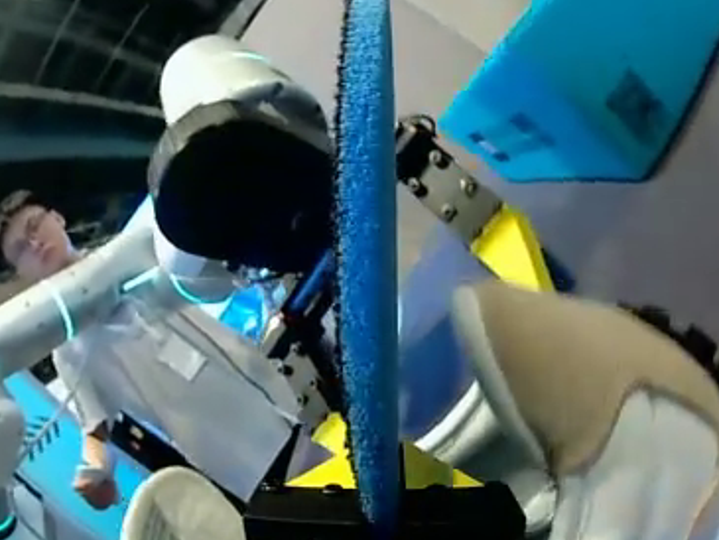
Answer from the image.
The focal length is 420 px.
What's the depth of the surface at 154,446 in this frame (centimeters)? 244.0 centimeters
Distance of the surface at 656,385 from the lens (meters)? 0.058 meters
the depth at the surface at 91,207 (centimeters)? 567.0 centimeters
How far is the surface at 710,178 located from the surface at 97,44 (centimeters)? 587.3 centimeters
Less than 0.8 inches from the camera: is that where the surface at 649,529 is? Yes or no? no
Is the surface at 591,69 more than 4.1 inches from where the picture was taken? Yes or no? yes
